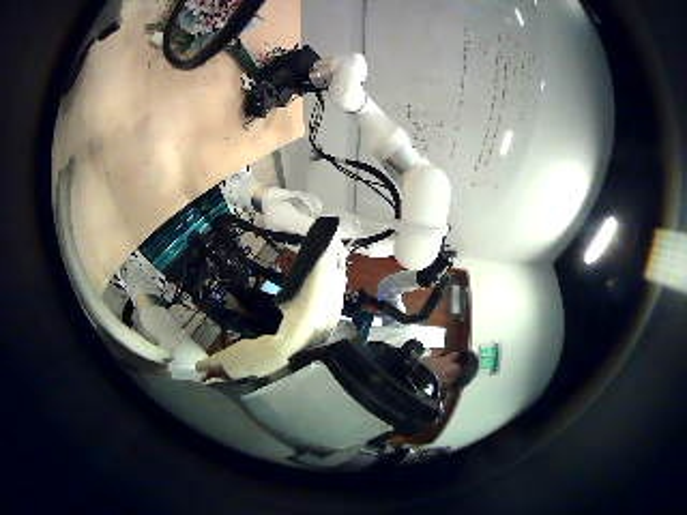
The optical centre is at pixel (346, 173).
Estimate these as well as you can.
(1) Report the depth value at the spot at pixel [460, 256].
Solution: The distance between the camera and the spot at pixel [460, 256] comes out to 4.4 feet.
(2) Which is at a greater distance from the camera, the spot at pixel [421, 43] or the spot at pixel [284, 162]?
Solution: Seen from the camera, of the spot at pixel [421, 43] and the spot at pixel [284, 162] the further one is the spot at pixel [284, 162].
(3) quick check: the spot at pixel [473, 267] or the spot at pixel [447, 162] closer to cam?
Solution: Comparing the spot at pixel [473, 267] and the spot at pixel [447, 162], the smaller distance from the camera belongs to the spot at pixel [447, 162].
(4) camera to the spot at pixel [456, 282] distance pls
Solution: Looking through the camera, the spot at pixel [456, 282] is about 3.7 feet away.
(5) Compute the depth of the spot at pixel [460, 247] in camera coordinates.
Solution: The spot at pixel [460, 247] has a depth from the camera of 4.2 feet.
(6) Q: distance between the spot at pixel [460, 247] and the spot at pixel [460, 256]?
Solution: distance from the spot at pixel [460, 247] to the spot at pixel [460, 256] is roughly 0.5 feet
